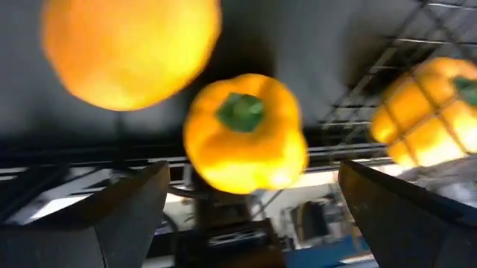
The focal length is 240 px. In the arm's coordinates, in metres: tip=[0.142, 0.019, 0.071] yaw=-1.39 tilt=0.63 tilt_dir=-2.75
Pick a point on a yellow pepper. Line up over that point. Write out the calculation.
Yellow pepper: pixel (246, 141)
Going straight down, the gripper lands at: (234, 50)
Offset right in the picture ≈ -0.001 m
Offset up in the picture ≈ -0.023 m
Picture right, in the arm's axes = (cos(yaw), sin(yaw)) = (cos(-1.39), sin(-1.39)) = (0.180, -0.984)
Picture up, in the arm's axes = (-sin(yaw), cos(yaw)) = (0.984, 0.180)
Move = offset right * picture right + offset up * picture up = -0.001 * (0.180, -0.984) + (-0.023) * (0.984, 0.180) = (-0.023, -0.003) m
Target = tip + move = (0.142, 0.019) + (-0.023, -0.003) = (0.119, 0.016) m
Distance to move = sqrt((-0.023)^2 + (-0.003)^2) = 0.023 m
Lined up before the move (within 0.02 m)? 0.023 >= 0.02, so no
